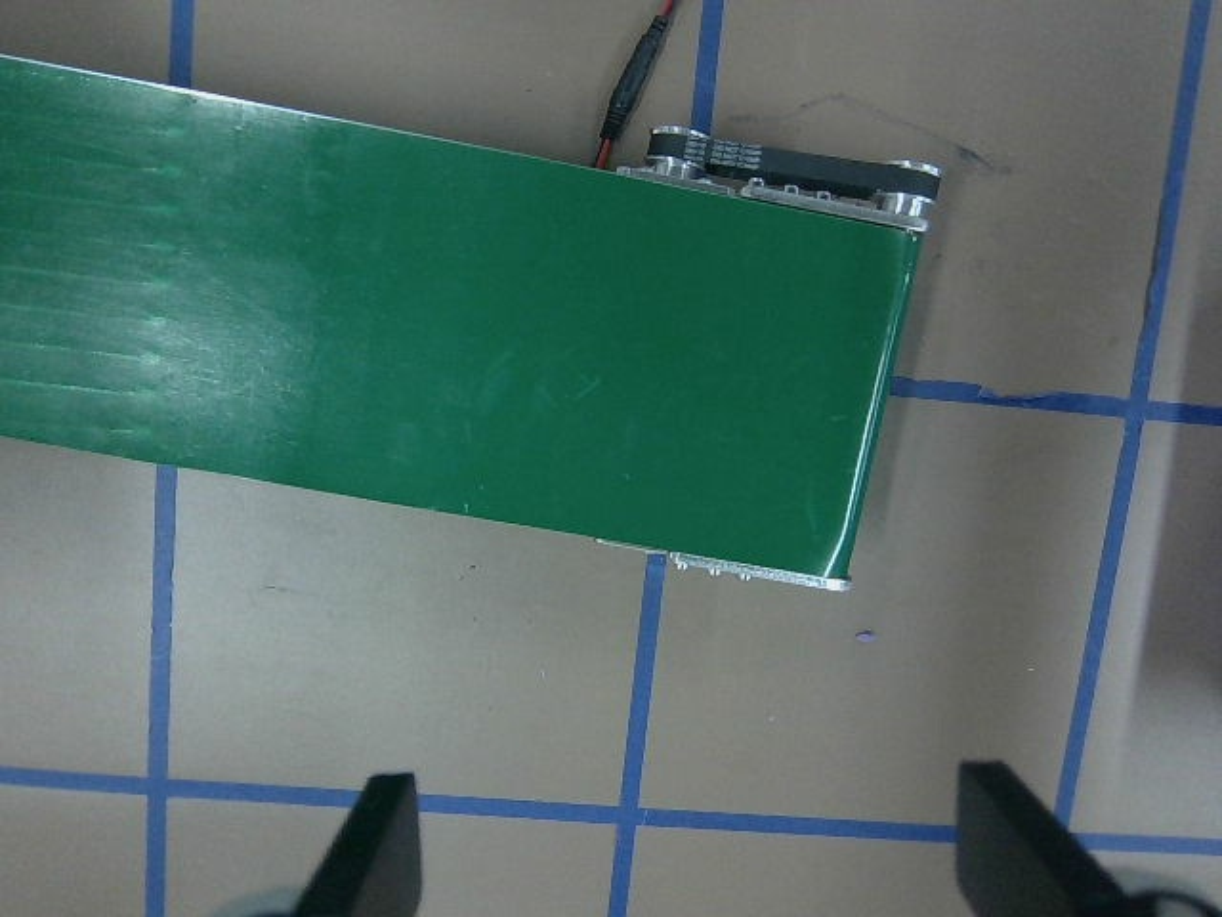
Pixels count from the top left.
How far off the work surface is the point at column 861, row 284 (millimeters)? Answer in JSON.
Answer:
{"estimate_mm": 71}
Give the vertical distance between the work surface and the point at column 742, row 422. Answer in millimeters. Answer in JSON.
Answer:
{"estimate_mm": 70}
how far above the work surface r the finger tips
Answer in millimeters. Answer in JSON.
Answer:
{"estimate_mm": 293}
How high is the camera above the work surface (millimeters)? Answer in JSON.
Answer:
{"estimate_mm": 441}
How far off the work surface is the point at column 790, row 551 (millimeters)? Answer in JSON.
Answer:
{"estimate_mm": 72}
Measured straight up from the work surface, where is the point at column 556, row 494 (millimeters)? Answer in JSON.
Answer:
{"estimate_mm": 73}
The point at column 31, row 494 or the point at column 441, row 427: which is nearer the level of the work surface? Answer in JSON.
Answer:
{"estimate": "point at column 31, row 494"}
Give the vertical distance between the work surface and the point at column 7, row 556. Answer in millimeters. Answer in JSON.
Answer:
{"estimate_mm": 0}
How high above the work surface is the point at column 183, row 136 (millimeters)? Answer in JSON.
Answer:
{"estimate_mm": 70}
